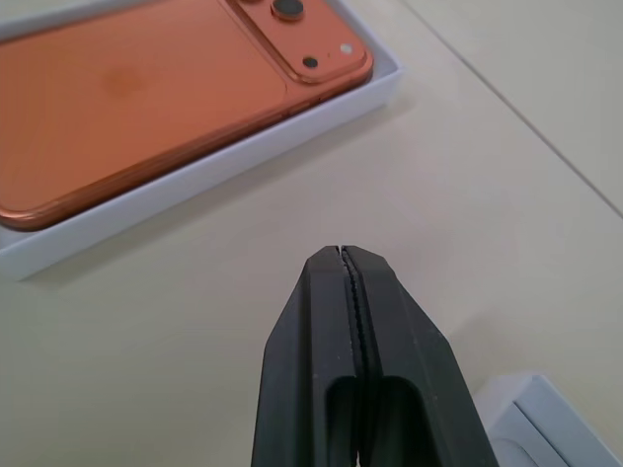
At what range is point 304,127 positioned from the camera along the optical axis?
176mm

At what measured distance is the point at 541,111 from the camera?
22.6 centimetres

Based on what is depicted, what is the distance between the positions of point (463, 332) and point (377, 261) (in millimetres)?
91

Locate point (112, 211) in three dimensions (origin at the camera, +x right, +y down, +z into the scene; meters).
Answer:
(-0.072, -0.008, 0.139)

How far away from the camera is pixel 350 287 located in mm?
77

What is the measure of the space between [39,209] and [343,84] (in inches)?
5.24

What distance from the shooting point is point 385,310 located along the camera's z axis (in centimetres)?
6.9

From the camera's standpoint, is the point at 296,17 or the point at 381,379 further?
the point at 296,17

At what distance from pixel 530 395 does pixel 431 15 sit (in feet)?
0.744

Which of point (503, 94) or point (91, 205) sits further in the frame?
point (503, 94)

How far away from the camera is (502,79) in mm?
232

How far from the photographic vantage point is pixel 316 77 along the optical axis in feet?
0.569

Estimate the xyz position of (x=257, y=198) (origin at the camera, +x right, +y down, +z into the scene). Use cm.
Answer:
(-2.3, -1.5, 16.6)

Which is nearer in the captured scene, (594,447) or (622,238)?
(594,447)

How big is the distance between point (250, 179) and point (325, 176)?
3.4cm

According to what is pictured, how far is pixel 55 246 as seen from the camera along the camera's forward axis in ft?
0.442

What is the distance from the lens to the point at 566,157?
0.212 metres

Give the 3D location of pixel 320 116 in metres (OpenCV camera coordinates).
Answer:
(0.004, -0.053, 0.177)

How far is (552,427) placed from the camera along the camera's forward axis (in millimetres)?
139

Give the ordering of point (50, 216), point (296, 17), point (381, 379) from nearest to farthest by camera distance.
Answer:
point (381, 379) < point (50, 216) < point (296, 17)

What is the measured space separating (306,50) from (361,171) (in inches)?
2.43

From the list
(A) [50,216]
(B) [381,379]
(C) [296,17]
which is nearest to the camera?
(B) [381,379]

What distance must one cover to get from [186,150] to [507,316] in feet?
0.481
